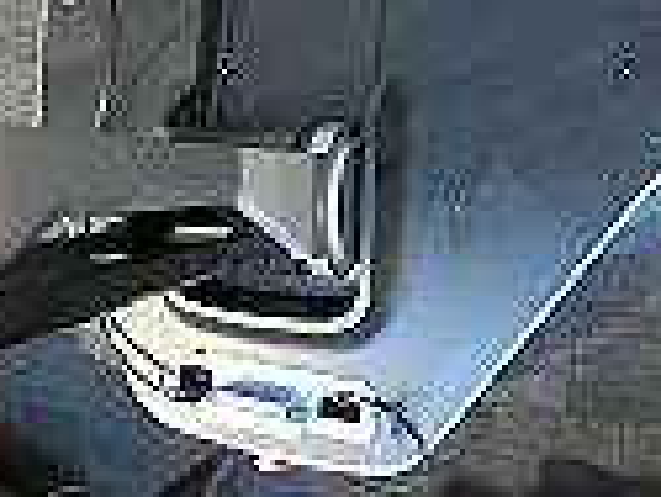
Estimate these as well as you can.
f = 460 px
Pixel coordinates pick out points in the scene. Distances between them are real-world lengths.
The Euclidean distance from the point at (171, 87) to the point at (515, 251) measures 15 in.
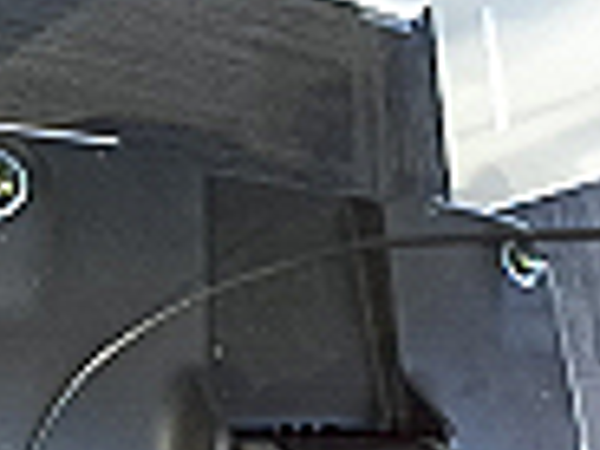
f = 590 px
The Euclidean distance from the point at (577, 9) to the point at (120, 68) measures 23 in.
